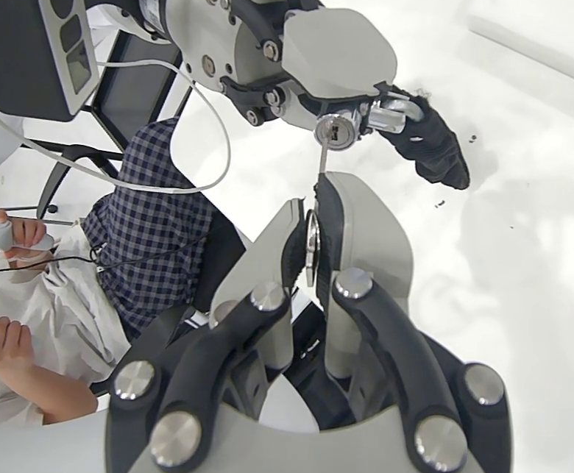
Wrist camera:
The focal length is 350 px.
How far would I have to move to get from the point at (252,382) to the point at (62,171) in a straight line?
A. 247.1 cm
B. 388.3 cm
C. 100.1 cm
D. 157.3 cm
C.
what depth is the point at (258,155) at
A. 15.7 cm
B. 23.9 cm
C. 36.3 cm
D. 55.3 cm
D.
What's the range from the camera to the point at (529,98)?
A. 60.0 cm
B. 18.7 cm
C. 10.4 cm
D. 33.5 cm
D.
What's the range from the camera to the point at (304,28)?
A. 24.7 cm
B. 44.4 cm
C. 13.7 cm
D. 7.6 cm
C.
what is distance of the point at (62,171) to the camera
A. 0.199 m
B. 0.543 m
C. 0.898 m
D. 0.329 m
C.
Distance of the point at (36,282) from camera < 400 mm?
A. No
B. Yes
A.
